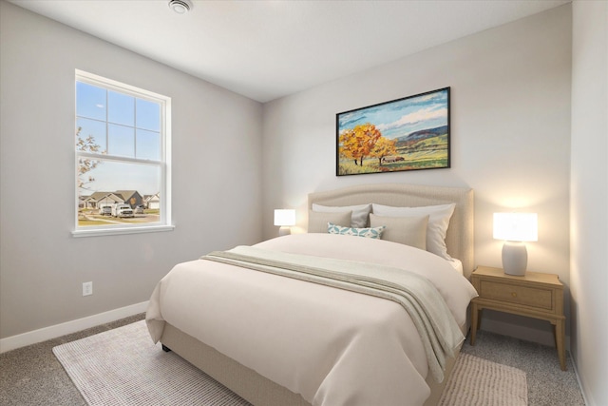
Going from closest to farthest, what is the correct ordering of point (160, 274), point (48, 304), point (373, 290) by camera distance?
point (373, 290), point (48, 304), point (160, 274)

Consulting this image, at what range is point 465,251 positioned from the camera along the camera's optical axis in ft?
8.30

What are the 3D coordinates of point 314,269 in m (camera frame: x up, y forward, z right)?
(-0.40, 1.71, 0.07)

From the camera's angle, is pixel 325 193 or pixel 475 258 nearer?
pixel 475 258

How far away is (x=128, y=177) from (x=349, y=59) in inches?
104

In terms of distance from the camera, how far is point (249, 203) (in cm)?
413

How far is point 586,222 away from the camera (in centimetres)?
167

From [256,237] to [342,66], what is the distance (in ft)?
8.47

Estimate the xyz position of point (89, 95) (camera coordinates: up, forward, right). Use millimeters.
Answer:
(1013, 2678, -2022)

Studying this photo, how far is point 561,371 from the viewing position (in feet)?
6.23

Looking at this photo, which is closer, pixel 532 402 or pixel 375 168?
pixel 532 402

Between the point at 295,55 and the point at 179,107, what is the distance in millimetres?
1455

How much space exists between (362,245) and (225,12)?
213 centimetres

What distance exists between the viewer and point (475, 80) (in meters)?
2.60

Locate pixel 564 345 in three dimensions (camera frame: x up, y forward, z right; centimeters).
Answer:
(-97, 194, 178)

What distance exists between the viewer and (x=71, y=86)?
2.48 metres

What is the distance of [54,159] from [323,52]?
2.63 meters

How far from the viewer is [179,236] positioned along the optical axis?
3285 mm

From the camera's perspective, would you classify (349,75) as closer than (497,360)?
No

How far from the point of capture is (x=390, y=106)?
3078mm

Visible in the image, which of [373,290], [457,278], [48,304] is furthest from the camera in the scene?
[48,304]

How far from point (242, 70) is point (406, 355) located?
3.21 m

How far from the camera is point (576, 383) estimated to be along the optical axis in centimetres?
177
